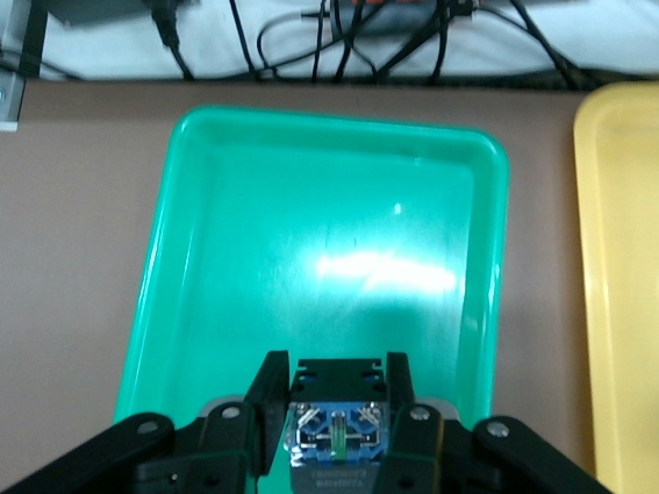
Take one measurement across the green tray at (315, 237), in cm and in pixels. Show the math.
Real size ≈ 24.9 cm
Edges: (146, 261), (499, 292)
Apparent size = √((499 - 146)² + (292 - 261)²) = 354 px
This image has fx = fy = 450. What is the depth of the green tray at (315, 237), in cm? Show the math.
Distance = focal length × real size / apparent size = 450 × 24.9 / 354 = 31.7 cm
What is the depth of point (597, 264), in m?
0.300
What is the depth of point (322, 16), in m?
0.364
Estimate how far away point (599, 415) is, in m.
0.289
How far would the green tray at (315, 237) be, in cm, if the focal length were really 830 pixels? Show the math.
Distance = focal length × real size / apparent size = 830 × 24.9 / 354 = 58.4 cm
